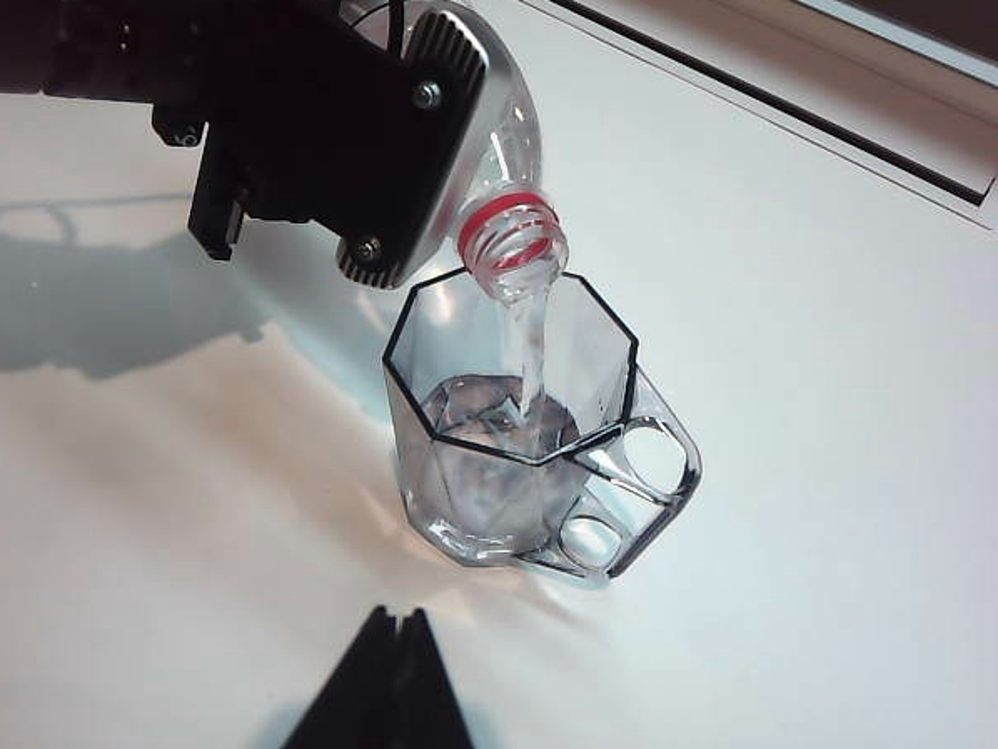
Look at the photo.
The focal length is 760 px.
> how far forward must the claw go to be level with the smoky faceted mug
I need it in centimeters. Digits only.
11.5
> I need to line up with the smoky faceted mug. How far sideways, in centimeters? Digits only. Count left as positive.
-0.2
